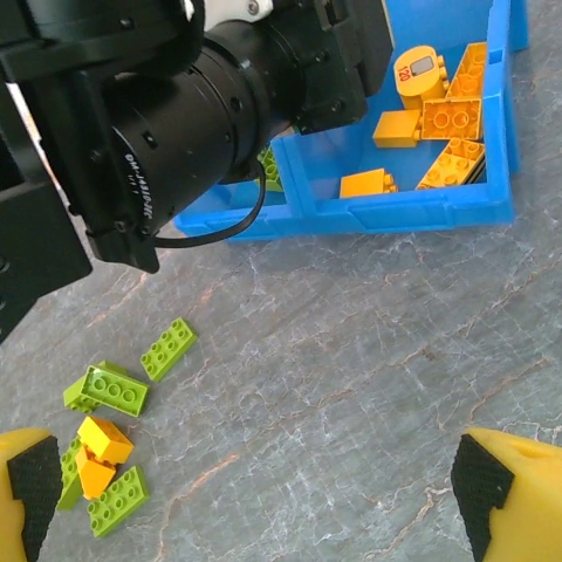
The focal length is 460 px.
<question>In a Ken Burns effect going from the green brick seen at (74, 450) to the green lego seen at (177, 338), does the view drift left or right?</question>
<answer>Right.</answer>
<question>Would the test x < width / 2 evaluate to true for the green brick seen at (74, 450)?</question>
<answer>Yes.</answer>
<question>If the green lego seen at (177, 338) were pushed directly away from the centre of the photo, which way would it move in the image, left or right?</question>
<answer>Left.</answer>
